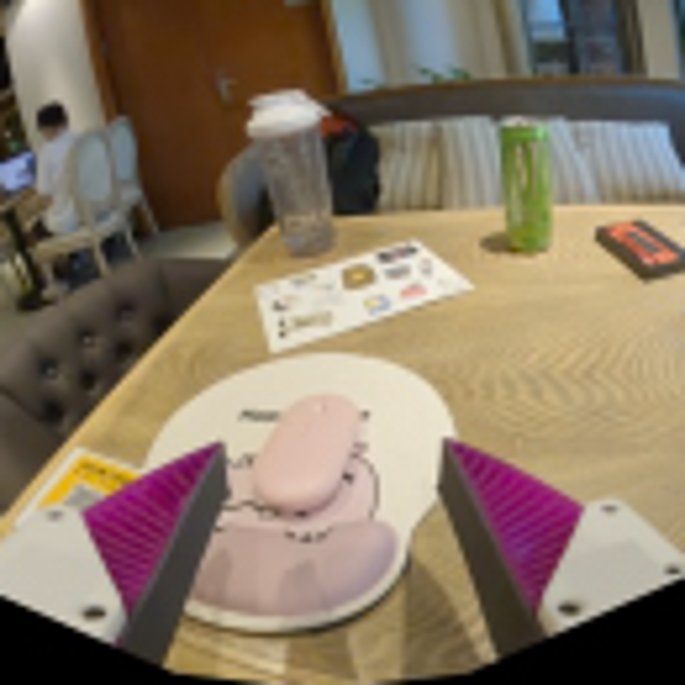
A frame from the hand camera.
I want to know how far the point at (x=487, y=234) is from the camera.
0.57 metres
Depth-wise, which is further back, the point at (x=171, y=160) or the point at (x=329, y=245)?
the point at (x=171, y=160)
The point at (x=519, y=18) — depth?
1.90 metres
